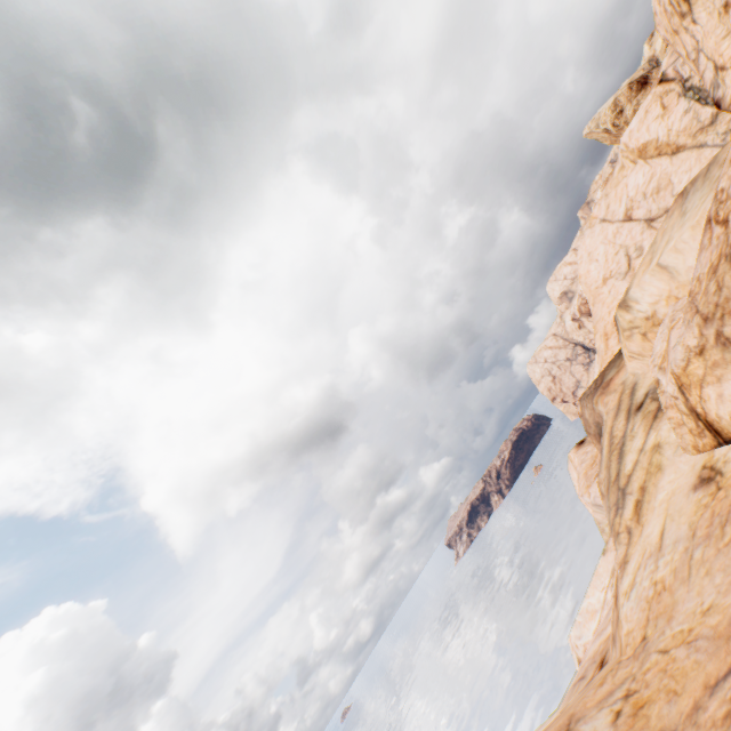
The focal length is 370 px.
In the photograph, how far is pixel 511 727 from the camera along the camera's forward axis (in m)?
56.7

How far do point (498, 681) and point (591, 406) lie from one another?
82.5 meters

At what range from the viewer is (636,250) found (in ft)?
65.5

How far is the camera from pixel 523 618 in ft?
253

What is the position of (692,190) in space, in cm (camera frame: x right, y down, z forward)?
(775, -415, 866)

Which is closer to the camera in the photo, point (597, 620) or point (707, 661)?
point (707, 661)

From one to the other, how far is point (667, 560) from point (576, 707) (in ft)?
9.83

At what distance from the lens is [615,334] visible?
68.7 ft

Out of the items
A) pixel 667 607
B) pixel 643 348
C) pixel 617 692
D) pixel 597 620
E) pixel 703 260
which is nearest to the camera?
pixel 617 692

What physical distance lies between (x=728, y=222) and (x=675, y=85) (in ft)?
50.1

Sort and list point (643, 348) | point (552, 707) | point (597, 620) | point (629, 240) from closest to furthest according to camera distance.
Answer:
point (643, 348) < point (597, 620) < point (629, 240) < point (552, 707)

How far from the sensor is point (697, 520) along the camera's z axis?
6.42 m

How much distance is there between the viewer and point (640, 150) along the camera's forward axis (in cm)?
1822

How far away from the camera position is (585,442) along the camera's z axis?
30.8m

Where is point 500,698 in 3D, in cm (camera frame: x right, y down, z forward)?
(2414, 5938, 6519)

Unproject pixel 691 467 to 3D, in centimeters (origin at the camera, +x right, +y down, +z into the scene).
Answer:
(698, 219, 782)

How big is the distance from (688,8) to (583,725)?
56.2 ft

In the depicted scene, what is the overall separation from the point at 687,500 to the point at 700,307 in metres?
3.77

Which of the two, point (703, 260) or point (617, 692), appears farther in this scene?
point (703, 260)

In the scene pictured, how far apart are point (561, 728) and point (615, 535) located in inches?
213

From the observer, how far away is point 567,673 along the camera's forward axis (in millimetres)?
51688

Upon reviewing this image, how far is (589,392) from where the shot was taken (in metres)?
15.6

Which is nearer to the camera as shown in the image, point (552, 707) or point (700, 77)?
point (700, 77)
